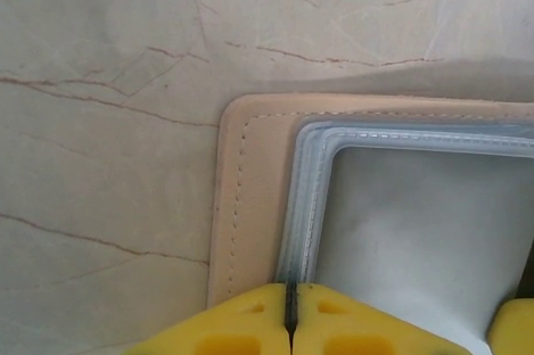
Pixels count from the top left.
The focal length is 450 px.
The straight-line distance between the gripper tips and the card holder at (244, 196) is 2.9 cm.
